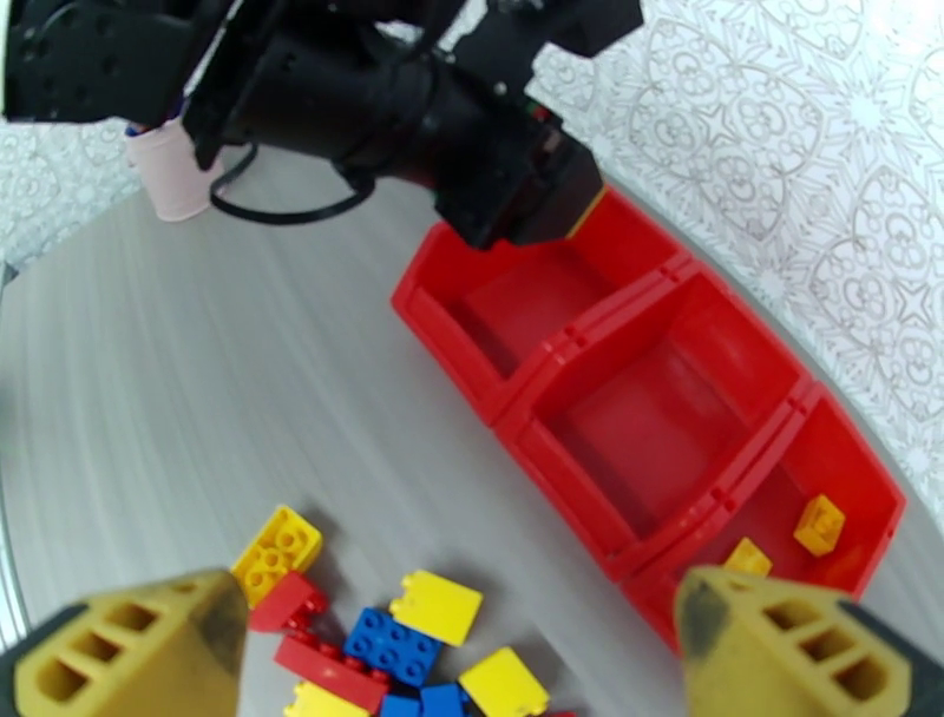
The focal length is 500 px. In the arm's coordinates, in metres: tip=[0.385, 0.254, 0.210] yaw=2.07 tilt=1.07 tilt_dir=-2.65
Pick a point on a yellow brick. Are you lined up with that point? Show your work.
Yellow brick: at (437, 606)
Going straight down, the gripper lands at: (467, 636)
Offset right in the image ~ -0.016 m
Offset up in the image ~ 0.017 m
Image right, in the arm's axes = (cos(yaw), sin(yaw)) = (cos(2.07), sin(2.07)) = (-0.479, 0.878)
Image up, in the arm's axes = (-sin(yaw), cos(yaw)) = (-0.878, -0.479)
Move = offset right * image right + offset up * image up = -0.016 * (-0.479, 0.878) + 0.017 * (-0.878, -0.479) = (-0.007, -0.022) m
New position = tip + move = (0.385, 0.254) + (-0.007, -0.022) = (0.378, 0.232) m
Length of the move = sqrt((-0.007)**2 + (-0.022)**2) = 0.023 m
Lined up (within 0.02 m)? 0.023 >= 0.02, so no
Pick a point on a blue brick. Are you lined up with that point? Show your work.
Blue brick: at (398, 651)
Going straight down, the gripper lands at: (467, 636)
Offset right in the image ~ -0.038 m
Offset up in the image ~ -0.010 m
Image right, in the arm's axes = (cos(yaw), sin(yaw)) = (cos(2.07), sin(2.07)) = (-0.479, 0.878)
Image up, in the arm's axes = (-sin(yaw), cos(yaw)) = (-0.878, -0.479)
Move = offset right * image right + offset up * image up = -0.038 * (-0.479, 0.878) + (-0.010) * (-0.878, -0.479) = (0.027, -0.029) m
New position = tip + move = (0.385, 0.254) + (0.027, -0.029) = (0.412, 0.225) m
Length of the move = sqrt(0.027**2 + (-0.029)**2) = 0.040 m
Lined up (within 0.02 m)? 0.040 >= 0.02, so no
